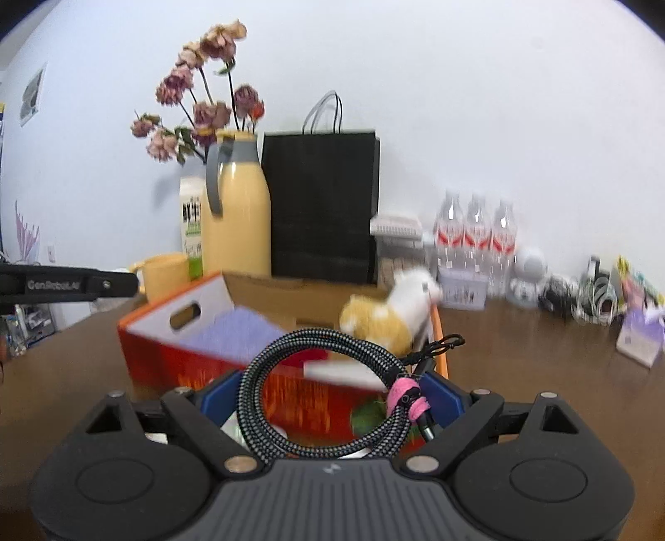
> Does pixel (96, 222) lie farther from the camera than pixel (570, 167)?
yes
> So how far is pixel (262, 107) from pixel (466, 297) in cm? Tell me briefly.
Best guess: 53.1 cm.
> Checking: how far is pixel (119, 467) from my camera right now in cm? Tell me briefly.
Approximately 4.5 cm.
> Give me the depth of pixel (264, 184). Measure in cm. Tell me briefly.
Close to 54.3 cm.
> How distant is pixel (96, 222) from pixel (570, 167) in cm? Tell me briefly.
Best guess: 156.9 cm.
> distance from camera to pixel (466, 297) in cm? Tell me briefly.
About 57.1 cm.
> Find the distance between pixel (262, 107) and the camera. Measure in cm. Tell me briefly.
47.4 cm, roughly.
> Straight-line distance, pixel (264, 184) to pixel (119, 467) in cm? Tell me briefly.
It's about 56.4 cm.
